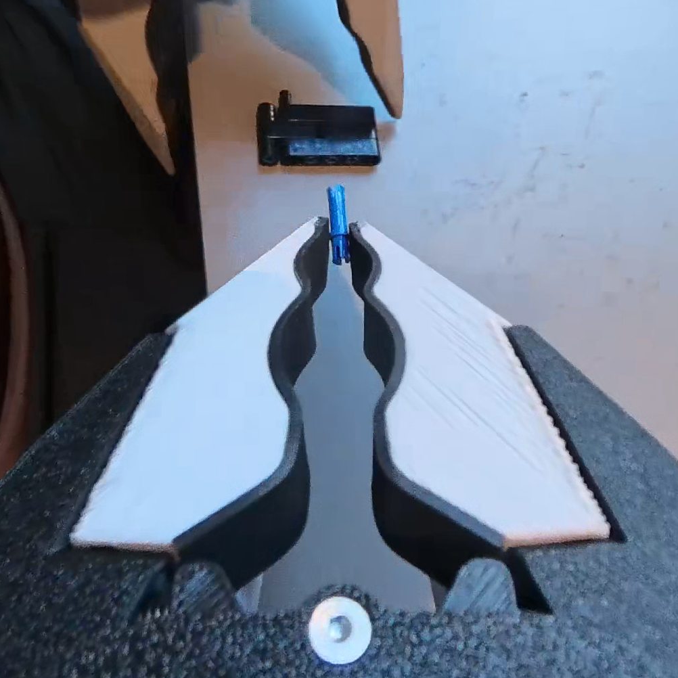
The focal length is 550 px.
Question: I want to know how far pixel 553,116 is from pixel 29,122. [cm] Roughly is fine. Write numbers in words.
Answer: twenty-seven centimetres

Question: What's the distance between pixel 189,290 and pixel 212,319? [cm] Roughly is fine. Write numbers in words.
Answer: twenty centimetres

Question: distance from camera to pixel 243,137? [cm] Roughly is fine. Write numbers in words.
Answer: twenty-one centimetres

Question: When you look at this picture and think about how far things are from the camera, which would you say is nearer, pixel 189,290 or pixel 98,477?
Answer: pixel 98,477

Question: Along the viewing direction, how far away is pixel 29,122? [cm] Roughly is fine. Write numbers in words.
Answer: twenty-eight centimetres

